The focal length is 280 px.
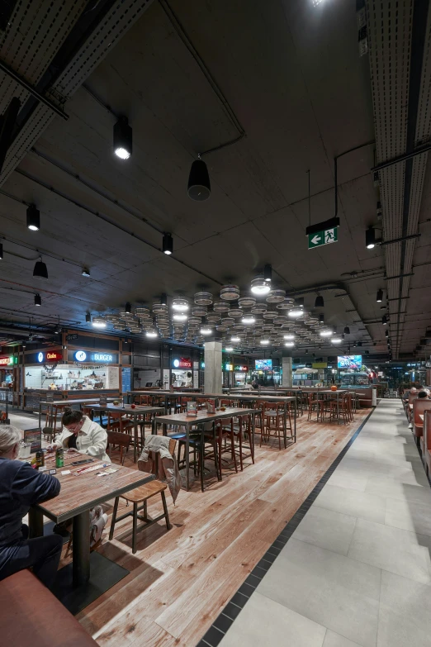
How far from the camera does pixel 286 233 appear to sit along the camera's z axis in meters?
4.30

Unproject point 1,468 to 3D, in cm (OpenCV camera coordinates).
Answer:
(-118, 80, 153)

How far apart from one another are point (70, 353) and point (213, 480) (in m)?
11.1

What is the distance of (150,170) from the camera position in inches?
117

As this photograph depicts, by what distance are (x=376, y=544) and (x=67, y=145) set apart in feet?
16.0

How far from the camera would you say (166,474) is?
3047mm

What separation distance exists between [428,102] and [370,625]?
3.64 m

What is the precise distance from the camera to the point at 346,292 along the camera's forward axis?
704 centimetres

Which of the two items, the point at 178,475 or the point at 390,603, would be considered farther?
the point at 178,475

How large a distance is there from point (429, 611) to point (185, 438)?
3108 millimetres

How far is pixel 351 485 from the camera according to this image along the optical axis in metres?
4.16

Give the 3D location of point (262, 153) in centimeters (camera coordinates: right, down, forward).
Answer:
(47, -168, 274)

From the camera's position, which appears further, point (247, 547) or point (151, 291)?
point (151, 291)

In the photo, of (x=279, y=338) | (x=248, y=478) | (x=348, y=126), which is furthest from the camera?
(x=279, y=338)

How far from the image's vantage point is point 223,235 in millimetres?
4301

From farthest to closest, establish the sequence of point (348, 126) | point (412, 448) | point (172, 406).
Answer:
1. point (172, 406)
2. point (412, 448)
3. point (348, 126)

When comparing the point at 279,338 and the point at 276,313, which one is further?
the point at 279,338

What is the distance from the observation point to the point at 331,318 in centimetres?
1055

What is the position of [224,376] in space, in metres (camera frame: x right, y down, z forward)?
(0.93, 5.17, 27.06)

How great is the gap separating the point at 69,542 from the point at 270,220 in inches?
171

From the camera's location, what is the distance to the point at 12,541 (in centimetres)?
160

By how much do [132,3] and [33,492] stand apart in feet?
9.07

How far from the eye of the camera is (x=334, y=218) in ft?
10.2
